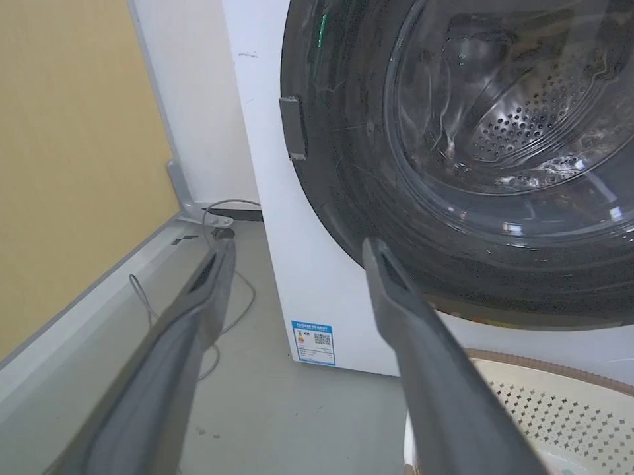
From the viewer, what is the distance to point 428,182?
382 millimetres

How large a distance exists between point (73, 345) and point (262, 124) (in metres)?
0.75

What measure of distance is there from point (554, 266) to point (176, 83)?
3.249 ft

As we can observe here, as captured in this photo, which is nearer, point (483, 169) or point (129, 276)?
point (483, 169)

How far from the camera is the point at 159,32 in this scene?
835 mm

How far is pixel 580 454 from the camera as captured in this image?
1.468 ft

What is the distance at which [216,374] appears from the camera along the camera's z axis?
641mm

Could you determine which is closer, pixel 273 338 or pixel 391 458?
pixel 391 458

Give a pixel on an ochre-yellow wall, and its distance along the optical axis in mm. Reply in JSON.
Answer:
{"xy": [18, 164], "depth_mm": 598}

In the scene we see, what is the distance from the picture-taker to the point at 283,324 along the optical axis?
28.65 inches

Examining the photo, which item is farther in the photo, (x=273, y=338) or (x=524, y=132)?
(x=273, y=338)

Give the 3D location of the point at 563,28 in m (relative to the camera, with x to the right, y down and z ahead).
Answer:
(0.225, -0.192, 0.286)

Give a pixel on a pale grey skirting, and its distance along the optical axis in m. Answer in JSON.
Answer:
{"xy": [52, 342], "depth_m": 0.713}

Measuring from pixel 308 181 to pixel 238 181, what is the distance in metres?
0.76

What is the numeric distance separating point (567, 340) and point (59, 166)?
98.1cm

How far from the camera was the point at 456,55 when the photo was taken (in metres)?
0.31

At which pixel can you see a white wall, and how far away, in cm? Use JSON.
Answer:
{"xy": [191, 99], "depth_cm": 92.7}

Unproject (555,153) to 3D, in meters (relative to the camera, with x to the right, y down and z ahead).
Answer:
(0.261, -0.093, 0.353)

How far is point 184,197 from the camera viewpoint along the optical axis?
1071 millimetres

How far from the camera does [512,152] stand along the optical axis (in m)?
0.36
